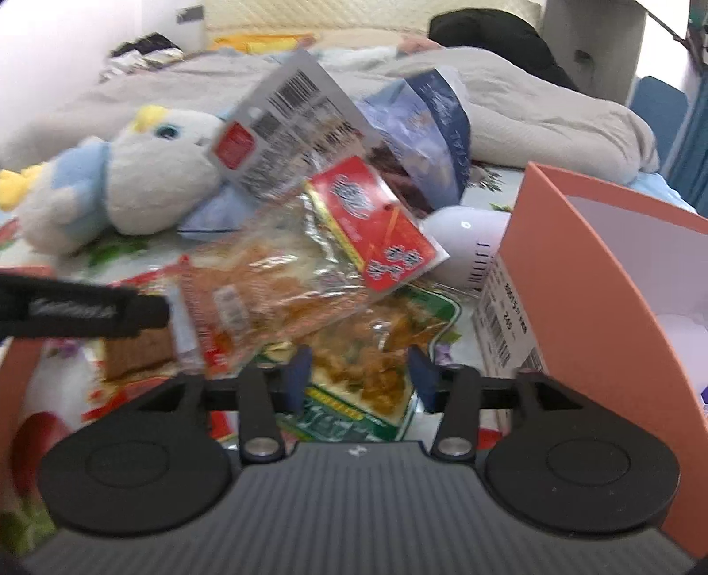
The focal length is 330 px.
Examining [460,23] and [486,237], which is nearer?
[486,237]

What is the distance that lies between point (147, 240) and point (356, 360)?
21.5 centimetres

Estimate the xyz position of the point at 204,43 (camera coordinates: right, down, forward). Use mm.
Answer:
(-835, -1247, 1308)

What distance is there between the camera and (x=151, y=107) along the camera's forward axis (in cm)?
21.9

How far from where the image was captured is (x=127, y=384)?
155 millimetres

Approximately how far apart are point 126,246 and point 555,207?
0.321 m

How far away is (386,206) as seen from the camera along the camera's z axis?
0.750 feet

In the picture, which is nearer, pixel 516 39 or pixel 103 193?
pixel 103 193

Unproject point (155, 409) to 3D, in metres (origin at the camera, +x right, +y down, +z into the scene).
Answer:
(-0.052, 0.035, 0.067)

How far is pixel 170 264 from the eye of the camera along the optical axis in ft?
0.763

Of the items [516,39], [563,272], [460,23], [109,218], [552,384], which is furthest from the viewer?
[460,23]

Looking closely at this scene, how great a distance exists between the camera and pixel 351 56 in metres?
0.674

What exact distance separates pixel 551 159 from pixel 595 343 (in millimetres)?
424

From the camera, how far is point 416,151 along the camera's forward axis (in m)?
0.245

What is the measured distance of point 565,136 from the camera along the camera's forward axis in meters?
0.420

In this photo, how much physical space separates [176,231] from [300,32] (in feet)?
5.133

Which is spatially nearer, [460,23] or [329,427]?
[329,427]

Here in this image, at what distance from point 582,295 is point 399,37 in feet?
3.020

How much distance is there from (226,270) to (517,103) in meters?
0.600

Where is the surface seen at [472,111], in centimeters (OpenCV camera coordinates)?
(15.6, -22.3, 39.2)

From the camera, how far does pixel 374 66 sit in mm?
669

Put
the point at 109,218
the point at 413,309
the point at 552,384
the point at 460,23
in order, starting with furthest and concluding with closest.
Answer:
the point at 460,23
the point at 109,218
the point at 413,309
the point at 552,384

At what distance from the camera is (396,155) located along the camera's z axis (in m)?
0.252
